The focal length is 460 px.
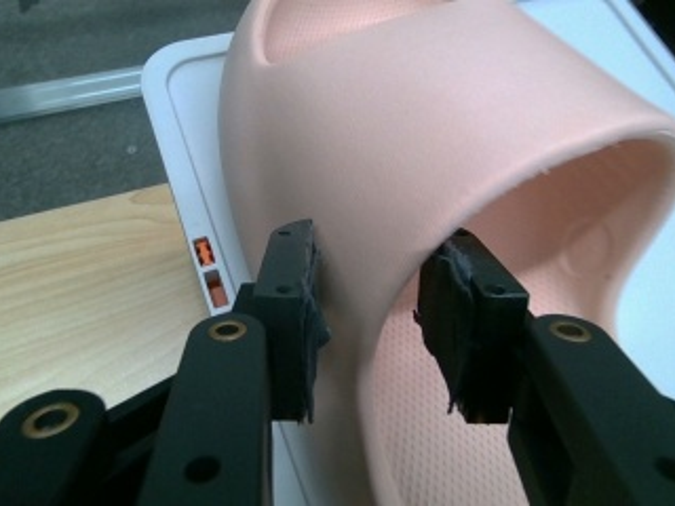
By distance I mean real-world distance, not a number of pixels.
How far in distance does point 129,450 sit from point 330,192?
0.068m

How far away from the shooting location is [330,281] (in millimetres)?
104

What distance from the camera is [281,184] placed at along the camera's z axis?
128 millimetres

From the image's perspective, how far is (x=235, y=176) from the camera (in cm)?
14.8

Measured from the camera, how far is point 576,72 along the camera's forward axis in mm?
106

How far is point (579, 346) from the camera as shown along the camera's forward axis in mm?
70

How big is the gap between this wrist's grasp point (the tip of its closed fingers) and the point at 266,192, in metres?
0.040

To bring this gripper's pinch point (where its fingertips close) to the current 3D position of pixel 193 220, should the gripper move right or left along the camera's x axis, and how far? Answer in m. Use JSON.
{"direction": "left", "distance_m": 0.055}

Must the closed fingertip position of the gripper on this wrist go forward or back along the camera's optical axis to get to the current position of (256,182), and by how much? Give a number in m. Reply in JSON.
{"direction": "forward", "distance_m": 0.027}

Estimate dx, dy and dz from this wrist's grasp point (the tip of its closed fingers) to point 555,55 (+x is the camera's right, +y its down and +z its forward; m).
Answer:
(0.047, -0.050, 0.001)

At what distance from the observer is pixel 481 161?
9.3 centimetres

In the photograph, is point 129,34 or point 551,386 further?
point 129,34

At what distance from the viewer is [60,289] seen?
0.300 metres

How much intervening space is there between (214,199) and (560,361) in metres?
0.122

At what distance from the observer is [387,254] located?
9.4 cm

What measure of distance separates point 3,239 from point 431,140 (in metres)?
0.324

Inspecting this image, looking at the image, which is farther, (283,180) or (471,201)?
(283,180)

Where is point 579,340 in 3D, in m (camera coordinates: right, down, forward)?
(0.037, 0.014, 0.072)

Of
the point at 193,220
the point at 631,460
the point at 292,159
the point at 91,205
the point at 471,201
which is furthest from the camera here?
the point at 91,205

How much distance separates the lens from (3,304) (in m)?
0.290

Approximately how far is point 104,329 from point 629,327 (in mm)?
291

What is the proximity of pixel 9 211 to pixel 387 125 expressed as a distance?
1.114 m

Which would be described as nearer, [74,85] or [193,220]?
[193,220]

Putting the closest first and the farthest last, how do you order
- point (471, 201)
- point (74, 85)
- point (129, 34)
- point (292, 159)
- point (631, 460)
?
point (631, 460), point (471, 201), point (292, 159), point (74, 85), point (129, 34)

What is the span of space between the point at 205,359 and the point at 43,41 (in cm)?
138.4

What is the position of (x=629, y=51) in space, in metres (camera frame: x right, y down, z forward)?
(0.142, -0.098, 0.226)

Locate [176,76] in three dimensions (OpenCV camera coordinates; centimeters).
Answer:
(-6.2, -6.7, 17.3)
